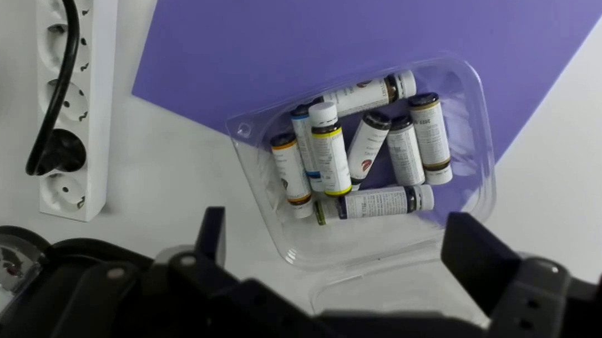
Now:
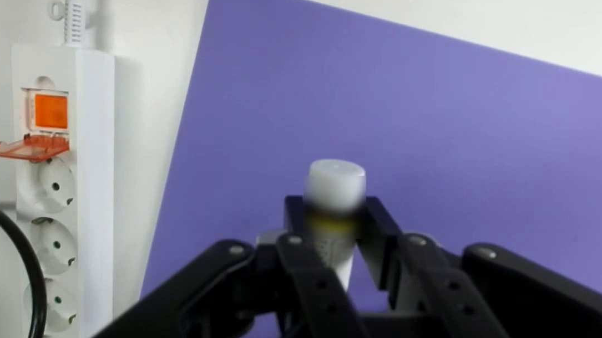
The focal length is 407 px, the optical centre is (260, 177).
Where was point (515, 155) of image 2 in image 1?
out of view
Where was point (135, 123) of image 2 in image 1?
out of view
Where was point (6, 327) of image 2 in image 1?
[9, 89]
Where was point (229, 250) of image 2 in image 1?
on the gripper
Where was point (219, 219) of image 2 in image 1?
out of view
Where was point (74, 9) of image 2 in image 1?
out of view
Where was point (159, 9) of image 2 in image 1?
out of view
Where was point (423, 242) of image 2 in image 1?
on the gripper
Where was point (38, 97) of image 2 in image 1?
out of view
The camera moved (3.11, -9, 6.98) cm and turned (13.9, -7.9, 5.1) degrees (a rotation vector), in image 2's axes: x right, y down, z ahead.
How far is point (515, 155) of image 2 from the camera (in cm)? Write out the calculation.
Match in image 1: out of view, so can't triangulate
Estimated depth ≈ 24.3 cm
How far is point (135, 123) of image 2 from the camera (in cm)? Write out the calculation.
Match in image 1: out of view, so can't triangulate
Estimated depth ≈ 27.9 cm
